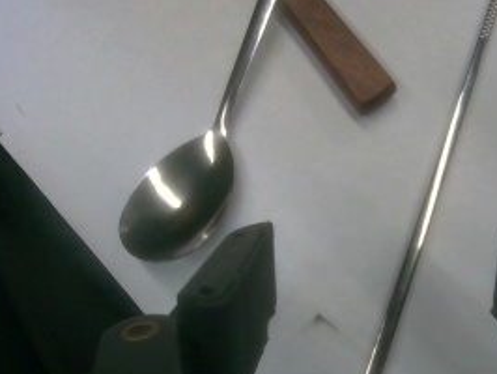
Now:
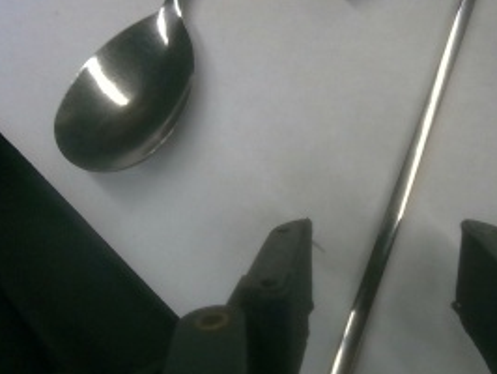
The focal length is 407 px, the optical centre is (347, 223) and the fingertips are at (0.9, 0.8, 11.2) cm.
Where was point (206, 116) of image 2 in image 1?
[242, 217]
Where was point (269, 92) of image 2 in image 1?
[294, 196]
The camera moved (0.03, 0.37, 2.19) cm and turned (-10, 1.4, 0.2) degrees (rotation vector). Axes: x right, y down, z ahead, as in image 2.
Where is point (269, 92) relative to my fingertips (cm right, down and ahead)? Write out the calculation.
In image 1: (294, 196)
Lens distortion: small
Without the rotation = (294, 196) rotated by (10, -1.4, -0.2) degrees = (282, 123)
Disparity in y = 123 - 92 = 31 px
Pixels from centre = 123 - 223 = -100 px
Depth = (focal length · move down - pixels from centre · move ahead) / disparity = (407 · 0.37 - (-100) · 2.19) / 31 = (150.59 - (-219)) / 31 = 369.59 / 31 = 11.9 cm
Right of the camera = (x - centre x) · depth / focal length = (269 - 347) · 11.9 / 407 = -2.3 cm
Down from the camera = (y - centre y) · depth / focal length = (92 - 223) · 11.9 / 407 = -3.8 cm
From the fingertips = (right, down, depth) - fingertips = (-2.3, -3.8, 11.9) - (0.9, 0.8, 11.2) = (-3.2, -4.6, 0.7) cm
Would the fingertips close on that exact spot? no
